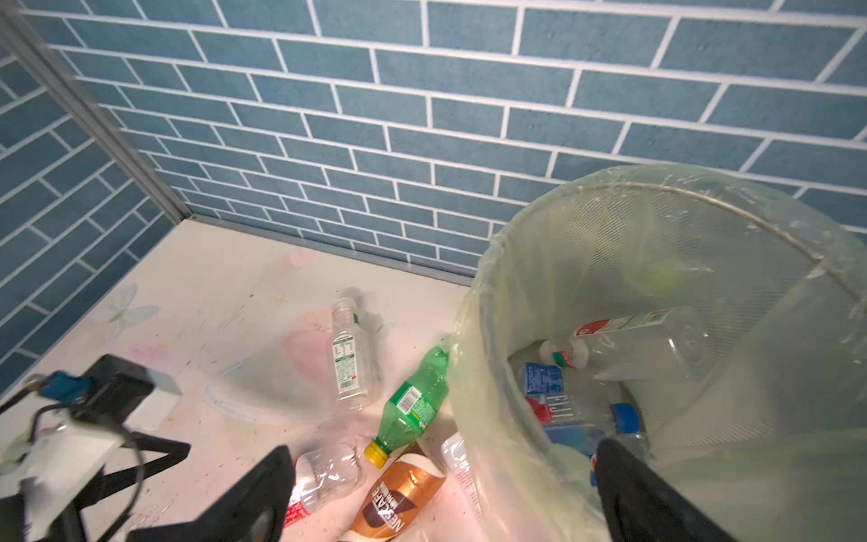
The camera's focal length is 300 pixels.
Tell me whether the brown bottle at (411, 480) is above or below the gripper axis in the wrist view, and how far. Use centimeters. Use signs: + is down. 25.4
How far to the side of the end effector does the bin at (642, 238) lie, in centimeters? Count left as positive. -20.4
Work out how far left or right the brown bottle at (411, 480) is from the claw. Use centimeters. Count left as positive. 3.2
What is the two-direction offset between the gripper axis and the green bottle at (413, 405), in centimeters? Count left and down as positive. (3.2, 22.0)
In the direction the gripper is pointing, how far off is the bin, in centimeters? 22.7
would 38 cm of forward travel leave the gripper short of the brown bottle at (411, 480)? No
